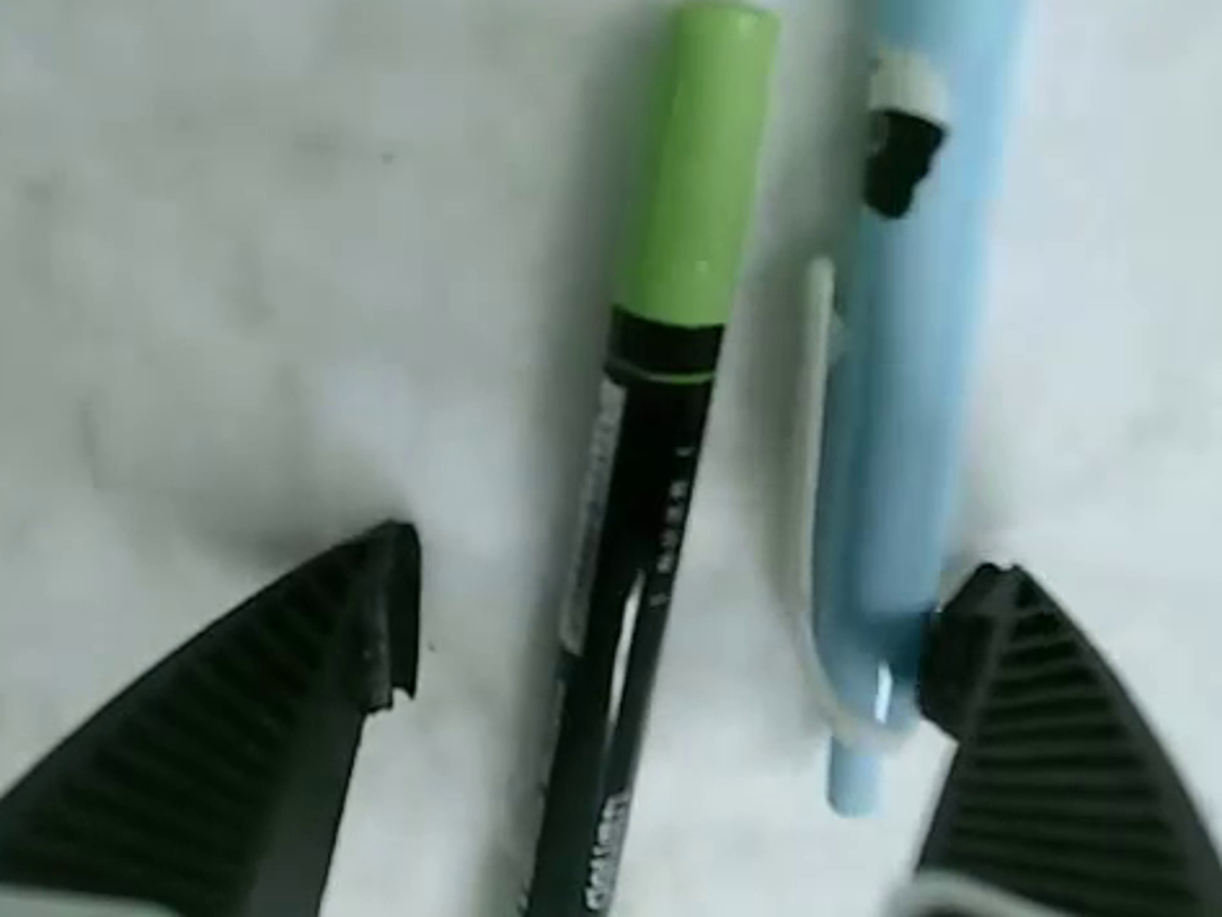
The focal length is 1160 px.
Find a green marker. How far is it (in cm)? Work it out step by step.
Position in the image: (675, 290)
Edge pixels: (582, 508), (684, 525)
Span in the image = sqrt((684 - 582)**2 + (525 - 508)**2) = 103 px
Actual span ~ 1.1 cm
Distance = focal length * actual span / span in the image = 1160 * 1.1 / 103 = 12.4 cm
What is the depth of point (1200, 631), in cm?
14.0
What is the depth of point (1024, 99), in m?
0.118
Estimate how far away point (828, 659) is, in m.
0.139
